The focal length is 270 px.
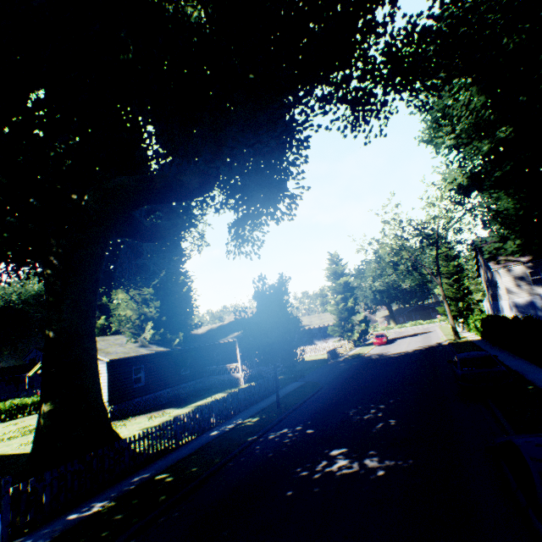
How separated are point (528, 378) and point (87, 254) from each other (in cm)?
2100

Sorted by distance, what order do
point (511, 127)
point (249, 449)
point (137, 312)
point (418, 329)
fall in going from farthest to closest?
point (418, 329), point (137, 312), point (511, 127), point (249, 449)

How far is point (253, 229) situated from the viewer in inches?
854

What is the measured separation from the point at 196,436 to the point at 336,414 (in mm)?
6768

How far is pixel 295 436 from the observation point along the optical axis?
1115 centimetres

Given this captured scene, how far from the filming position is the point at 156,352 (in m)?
23.2

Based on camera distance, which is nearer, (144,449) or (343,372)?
(144,449)

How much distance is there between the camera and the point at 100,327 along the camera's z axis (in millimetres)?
32406

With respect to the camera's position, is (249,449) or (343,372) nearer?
(249,449)

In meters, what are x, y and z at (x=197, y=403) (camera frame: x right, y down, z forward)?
(-5.74, 10.38, 21.23)

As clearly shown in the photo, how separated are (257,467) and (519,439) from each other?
24.1 ft

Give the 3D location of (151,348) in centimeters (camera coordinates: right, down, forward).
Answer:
(-1055, 682, 2386)

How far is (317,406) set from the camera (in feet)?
49.0

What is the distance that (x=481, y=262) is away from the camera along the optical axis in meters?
34.7

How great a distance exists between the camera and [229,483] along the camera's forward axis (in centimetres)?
831

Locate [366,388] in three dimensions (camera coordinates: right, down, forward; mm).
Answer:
(5922, 7290, 16844)

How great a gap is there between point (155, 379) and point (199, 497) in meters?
18.1

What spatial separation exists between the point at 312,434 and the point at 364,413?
9.46 ft

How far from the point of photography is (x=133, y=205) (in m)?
13.1

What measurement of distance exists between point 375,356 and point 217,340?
17032mm

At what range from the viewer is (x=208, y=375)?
2933 centimetres

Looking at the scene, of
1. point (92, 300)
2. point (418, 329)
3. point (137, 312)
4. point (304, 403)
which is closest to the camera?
point (92, 300)
